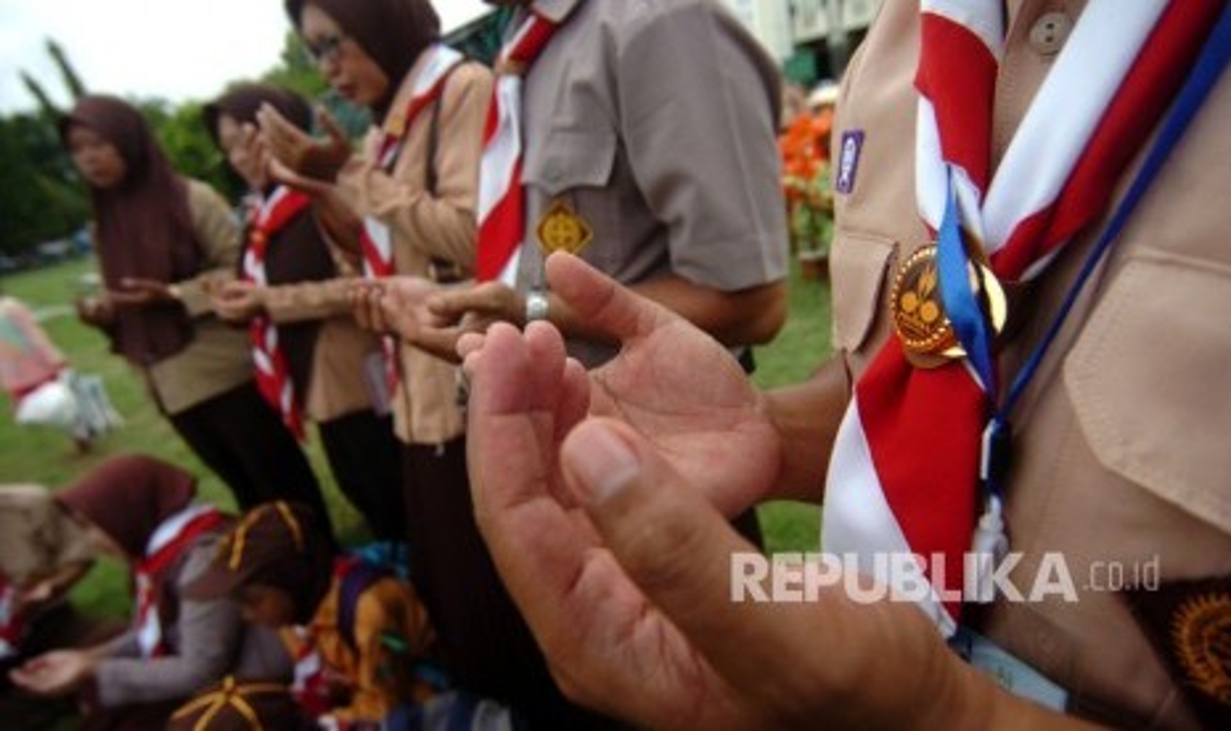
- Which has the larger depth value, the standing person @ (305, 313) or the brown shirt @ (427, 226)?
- The standing person
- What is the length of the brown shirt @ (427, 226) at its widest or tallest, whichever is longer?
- Approx. 72 cm
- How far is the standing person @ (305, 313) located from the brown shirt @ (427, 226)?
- Approx. 71 cm
